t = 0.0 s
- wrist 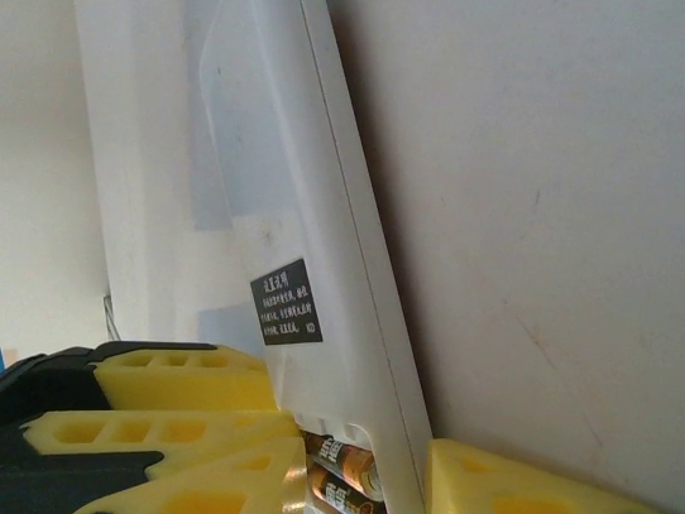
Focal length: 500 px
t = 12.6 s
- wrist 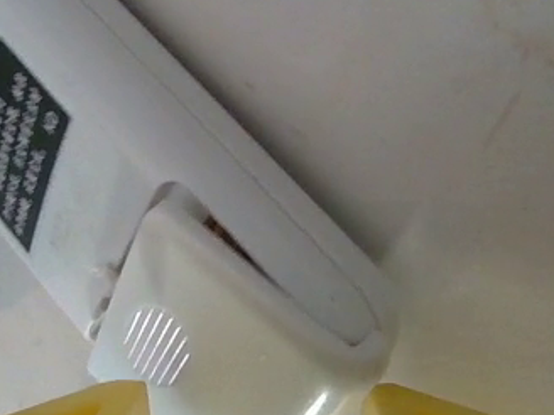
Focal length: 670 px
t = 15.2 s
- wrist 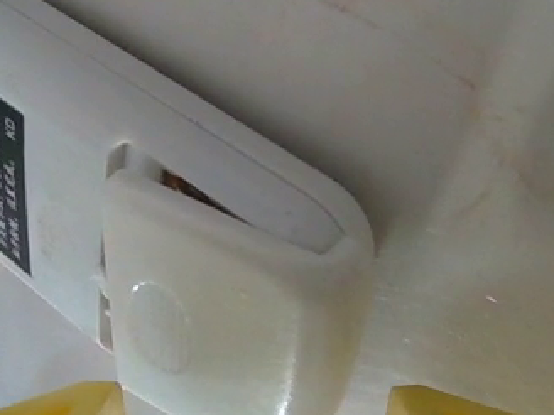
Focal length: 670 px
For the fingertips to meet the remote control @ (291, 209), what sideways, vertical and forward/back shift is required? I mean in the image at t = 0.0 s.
0.6in to the left / 1.6in up / 1.2in forward

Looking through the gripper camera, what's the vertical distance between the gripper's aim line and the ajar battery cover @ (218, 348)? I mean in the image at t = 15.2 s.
0.4in up

